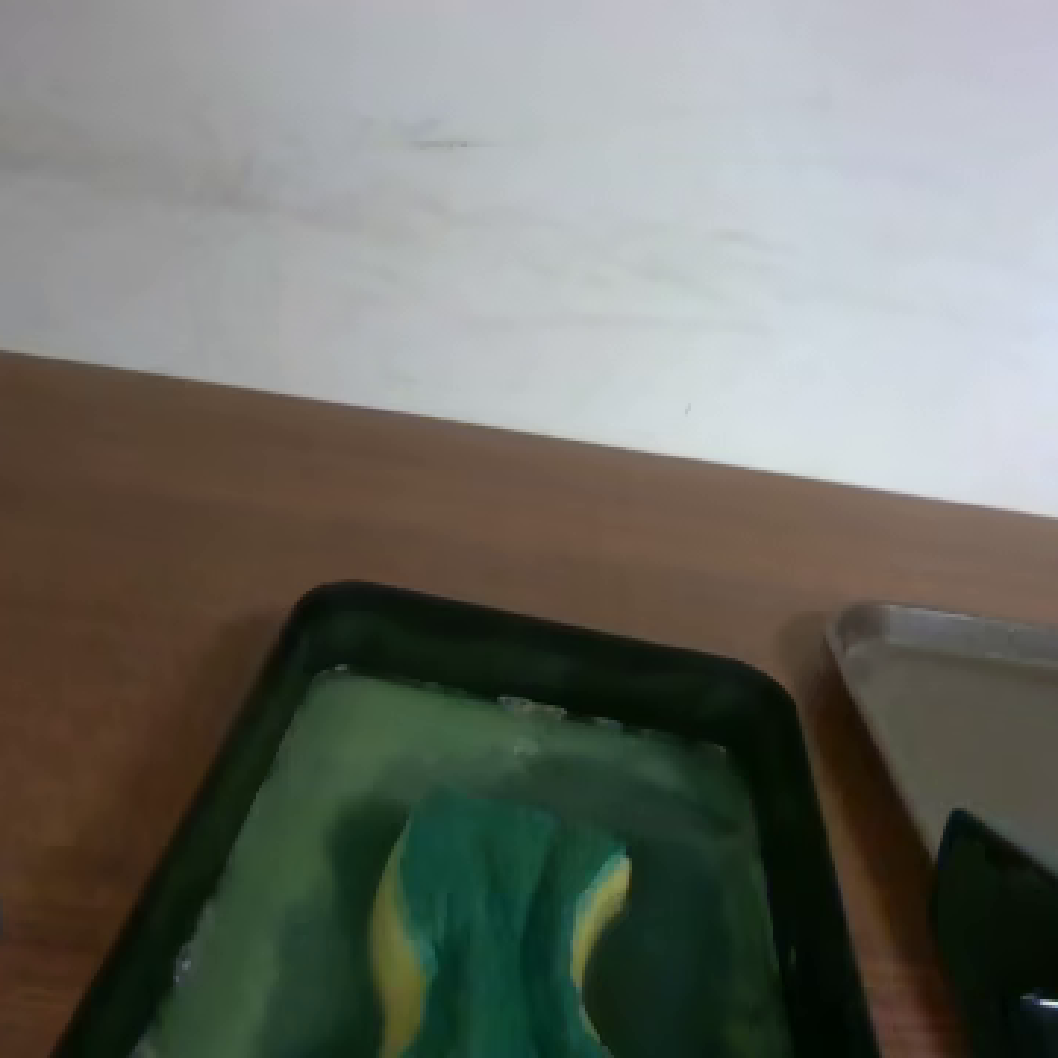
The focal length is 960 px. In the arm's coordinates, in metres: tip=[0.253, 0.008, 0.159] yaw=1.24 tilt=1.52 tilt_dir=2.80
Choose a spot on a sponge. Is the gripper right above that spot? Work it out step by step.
Sponge: pixel (504, 886)
Going straight down, the gripper lands: below the picture
Gap right in the picture ≈ 0.032 m
Gap up in the picture ≈ 0.118 m
Picture right, in the arm's axes = (cos(yaw), sin(yaw)) = (cos(1.24), sin(1.24)) = (0.325, 0.946)
Picture up, in the arm's axes = (-sin(yaw), cos(yaw)) = (-0.946, 0.325)
Move = gap right · picture right + gap up · picture up = 0.032 · (0.325, 0.946) + 0.118 · (-0.946, 0.325) = (-0.101, 0.069) m
New position = tip + move = (0.253, 0.008) + (-0.101, 0.069) = (0.152, 0.077) m
Length of the move = √((-0.101)² + 0.069²) = 0.122 m
Lined up (within 0.02 m)? 0.122 ≥ 0.02, so no
